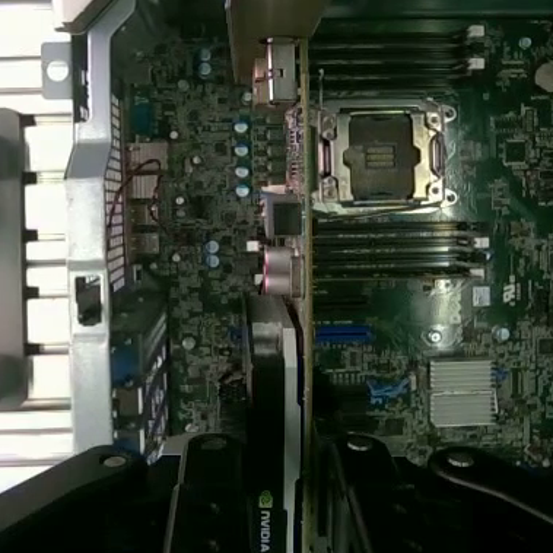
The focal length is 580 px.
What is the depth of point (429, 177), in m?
0.379
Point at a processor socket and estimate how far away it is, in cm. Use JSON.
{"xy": [383, 149], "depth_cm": 37.8}
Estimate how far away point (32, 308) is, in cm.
40.1
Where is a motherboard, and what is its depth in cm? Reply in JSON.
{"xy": [450, 331], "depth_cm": 38.6}
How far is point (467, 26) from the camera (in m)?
0.369
